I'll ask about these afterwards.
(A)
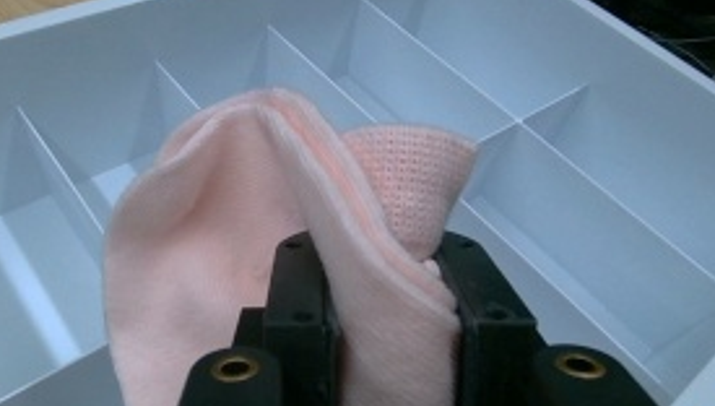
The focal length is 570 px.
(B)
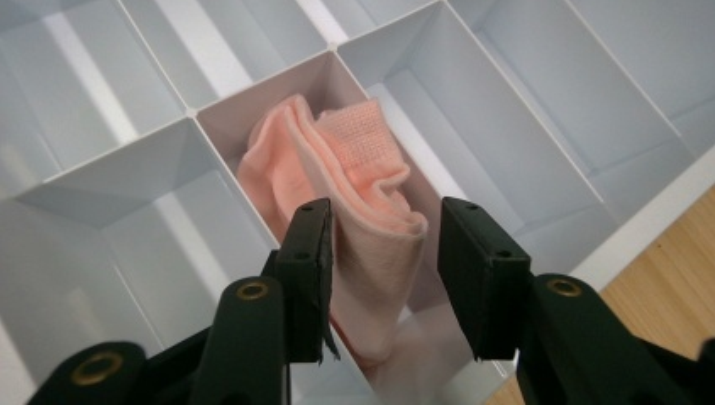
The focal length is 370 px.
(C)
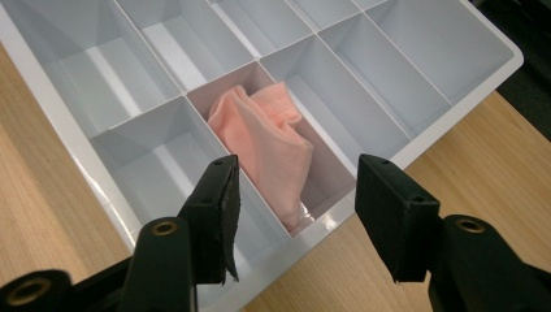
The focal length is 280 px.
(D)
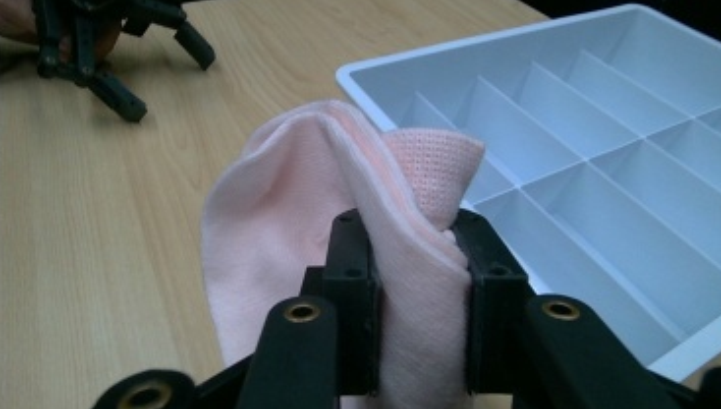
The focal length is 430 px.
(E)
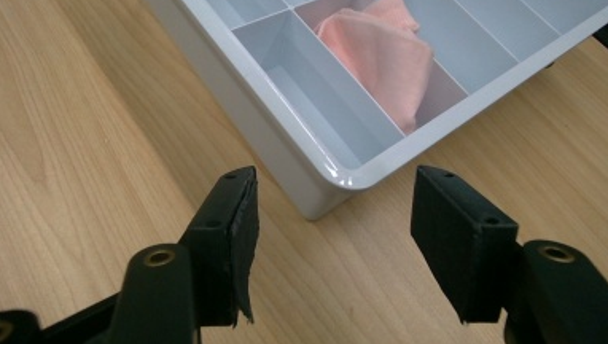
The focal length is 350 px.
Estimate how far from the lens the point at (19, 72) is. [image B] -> roughly 6.7 in
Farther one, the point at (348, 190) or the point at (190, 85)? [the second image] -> the point at (190, 85)
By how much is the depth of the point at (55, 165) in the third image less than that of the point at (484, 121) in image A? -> 2.9 in
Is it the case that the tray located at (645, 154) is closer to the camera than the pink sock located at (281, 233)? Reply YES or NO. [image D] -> NO
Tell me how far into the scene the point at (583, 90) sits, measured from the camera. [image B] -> roughly 7.5 in
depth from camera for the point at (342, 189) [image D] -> roughly 4.0 in
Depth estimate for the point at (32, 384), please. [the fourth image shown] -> roughly 8.4 in
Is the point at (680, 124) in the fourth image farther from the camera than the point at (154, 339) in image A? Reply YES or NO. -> YES
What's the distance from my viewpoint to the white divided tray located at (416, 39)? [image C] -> roughly 11.0 in
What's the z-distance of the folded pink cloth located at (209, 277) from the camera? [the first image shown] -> roughly 4.0 in
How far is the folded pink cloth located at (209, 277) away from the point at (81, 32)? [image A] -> roughly 6.2 in
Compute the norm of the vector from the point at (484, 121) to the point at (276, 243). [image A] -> roughly 7.6 in
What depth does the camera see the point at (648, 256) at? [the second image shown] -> roughly 8.1 in
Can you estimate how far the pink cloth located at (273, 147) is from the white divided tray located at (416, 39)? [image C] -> roughly 8.5 in
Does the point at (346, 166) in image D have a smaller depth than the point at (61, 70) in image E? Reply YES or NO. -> YES
